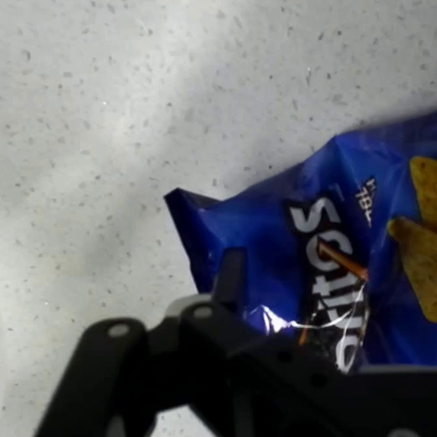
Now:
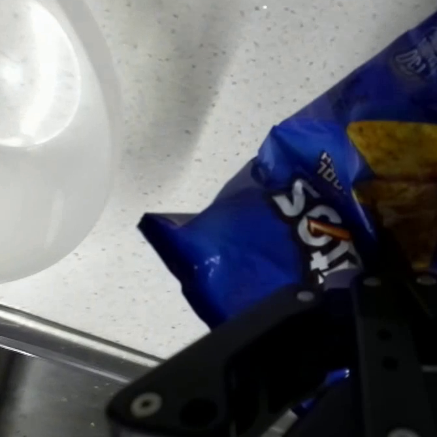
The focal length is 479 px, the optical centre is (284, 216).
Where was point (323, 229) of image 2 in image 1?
moved
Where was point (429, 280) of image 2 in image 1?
on the gripper
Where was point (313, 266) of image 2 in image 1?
moved
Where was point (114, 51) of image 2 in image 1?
[12, 306]
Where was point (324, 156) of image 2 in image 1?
moved
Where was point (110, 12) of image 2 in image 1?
[13, 268]
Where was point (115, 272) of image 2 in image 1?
out of view
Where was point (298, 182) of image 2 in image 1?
moved
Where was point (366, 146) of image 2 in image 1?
moved
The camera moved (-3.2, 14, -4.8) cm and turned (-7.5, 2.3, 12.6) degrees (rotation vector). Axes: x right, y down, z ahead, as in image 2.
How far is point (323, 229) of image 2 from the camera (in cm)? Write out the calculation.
Same point in image 1: it moved, so can't triangulate
Depth ≈ 14.7 cm
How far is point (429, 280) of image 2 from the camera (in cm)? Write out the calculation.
Same point in image 1: it moves with the camera, so can't triangulate
Depth ≈ 12.8 cm
